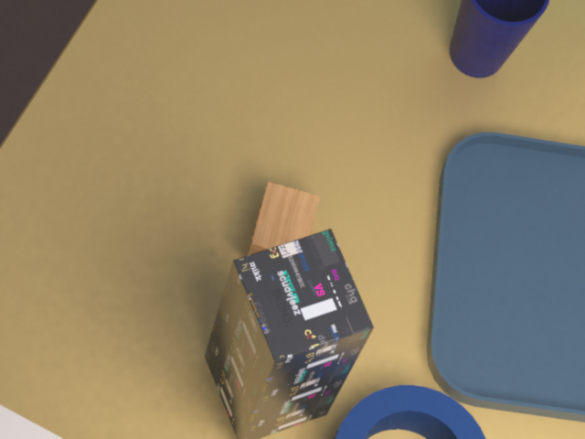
The box located at [286, 335] lies at roughly 1.14m from the camera.
The scene depth at the block located at [282, 217] is 1.35m.
The z-distance from the camera to the point at [558, 295] is 1.39m.
